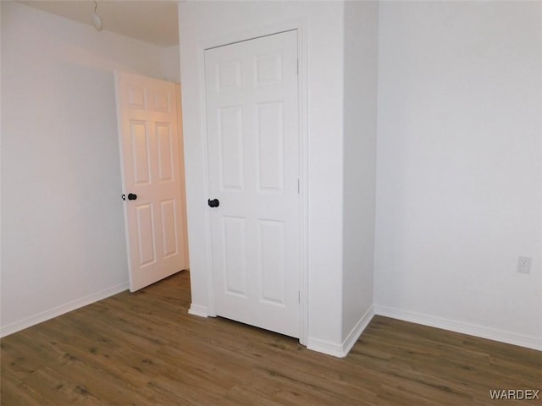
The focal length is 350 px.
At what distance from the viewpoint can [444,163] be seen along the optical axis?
7.90 feet

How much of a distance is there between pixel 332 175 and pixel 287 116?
0.49 meters

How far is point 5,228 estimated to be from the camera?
2.54 metres

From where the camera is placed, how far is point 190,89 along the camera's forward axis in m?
2.59

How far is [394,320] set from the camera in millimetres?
2656

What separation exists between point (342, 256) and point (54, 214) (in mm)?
2326

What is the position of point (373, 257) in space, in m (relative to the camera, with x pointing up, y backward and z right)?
(-0.43, -2.73, 0.81)

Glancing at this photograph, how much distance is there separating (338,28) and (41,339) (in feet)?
9.42

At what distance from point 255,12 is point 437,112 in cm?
140

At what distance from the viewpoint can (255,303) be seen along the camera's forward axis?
254 centimetres

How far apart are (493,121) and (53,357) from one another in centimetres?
323

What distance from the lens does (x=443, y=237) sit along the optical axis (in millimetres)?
2471

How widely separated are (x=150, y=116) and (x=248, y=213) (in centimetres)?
155

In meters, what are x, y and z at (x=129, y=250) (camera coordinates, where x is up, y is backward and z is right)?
(-0.44, -3.17, -1.29)

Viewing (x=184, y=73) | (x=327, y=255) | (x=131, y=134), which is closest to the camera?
(x=327, y=255)

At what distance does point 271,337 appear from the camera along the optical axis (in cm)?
245

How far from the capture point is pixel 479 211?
2328 mm

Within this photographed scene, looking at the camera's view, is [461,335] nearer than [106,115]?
Yes

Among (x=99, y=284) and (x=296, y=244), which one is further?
(x=99, y=284)

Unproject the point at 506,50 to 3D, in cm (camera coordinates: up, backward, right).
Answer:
(95, -216, 146)

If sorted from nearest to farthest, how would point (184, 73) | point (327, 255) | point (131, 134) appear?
point (327, 255) < point (184, 73) < point (131, 134)

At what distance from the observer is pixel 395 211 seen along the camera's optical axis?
262 centimetres

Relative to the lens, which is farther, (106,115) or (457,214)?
(106,115)
